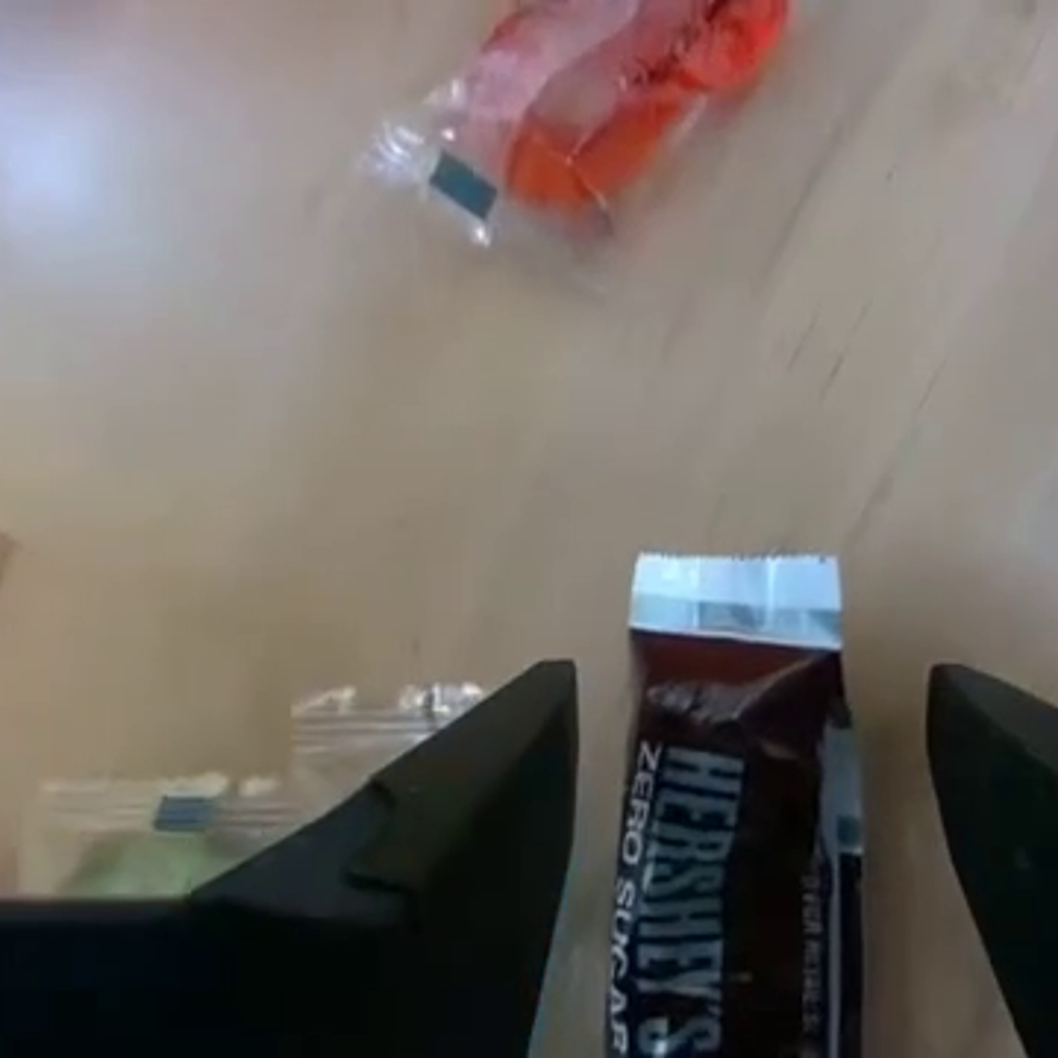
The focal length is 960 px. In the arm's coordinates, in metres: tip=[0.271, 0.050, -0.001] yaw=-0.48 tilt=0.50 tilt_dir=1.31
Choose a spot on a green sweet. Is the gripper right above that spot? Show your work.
Green sweet: at (157, 839)
Where the gripper would land: (757, 703)
Gap right in the picture ≈ -0.081 m
Gap up in the picture ≈ -0.018 m
Picture right, in the arm's axes = (cos(yaw), sin(yaw)) = (cos(-0.48), sin(-0.48)) = (0.887, -0.462)
Picture up, in the arm's axes = (-sin(yaw), cos(yaw)) = (0.462, 0.887)
Move = gap right × picture right + gap up × picture up = -0.081 × (0.887, -0.462) + (-0.018) × (0.462, 0.887) = (-0.080, 0.021) m
Target = tip + move = (0.271, 0.050) + (-0.080, 0.021) = (0.191, 0.071) m
Length of the move = √((-0.080)² + 0.021²) = 0.083 m
Lined up (within 0.02 m)? 0.083 ≥ 0.02, so no
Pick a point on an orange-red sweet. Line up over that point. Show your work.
Orange-red sweet: at (606, 74)
Where the gripper would land: (757, 703)
Gap right in the picture ≈ -0.017 m
Gap up in the picture ≈ 0.079 m
Picture right, in the arm's axes = (cos(yaw), sin(yaw)) = (cos(-0.48), sin(-0.48)) = (0.887, -0.462)
Picture up, in the arm's axes = (-sin(yaw), cos(yaw)) = (0.462, 0.887)
Move = gap right × picture right + gap up × picture up = -0.017 × (0.887, -0.462) + 0.079 × (0.462, 0.887) = (0.021, 0.078) m
Target = tip + move = (0.271, 0.050) + (0.021, 0.078) = (0.292, 0.128) m
Length of the move = √(0.021² + 0.078²) = 0.081 m
Lined up before moving (within 0.02 m)? 0.081 ≥ 0.02, so no
